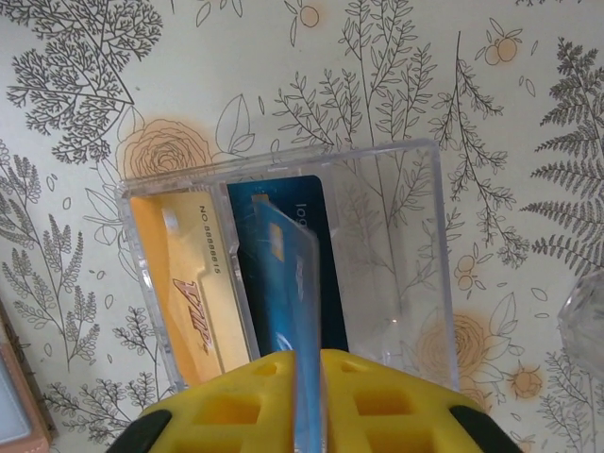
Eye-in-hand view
<question>Measure how far the dark blue card at pixel 326,255 and the spot at pixel 289,53 are from each other. Measure in centimetres.</question>
<answer>Around 9.5cm, point to point.</answer>
<question>Is the orange-tan card more distant from the camera than 30cm? Write 1 for yes and 0 for no.</question>
<answer>0</answer>
<question>Compare the spot at pixel 171,45 with the spot at pixel 183,403: which one is closer to the camera?</question>
<answer>Should be the spot at pixel 183,403.</answer>
<question>How far is the spot at pixel 96,27 from where the picture was taken? Measure in centimetres.</question>
<answer>Around 14.7cm.</answer>
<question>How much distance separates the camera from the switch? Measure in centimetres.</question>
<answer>I can't find the switch in this picture.</answer>
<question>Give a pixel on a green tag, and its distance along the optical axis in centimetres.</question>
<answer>I don't see the green tag anywhere in the frame.</answer>
<question>Which lies at a shorter distance from the camera: the blue credit card at pixel 293,283 or the spot at pixel 231,74?</question>
<answer>I'd say the blue credit card at pixel 293,283.</answer>
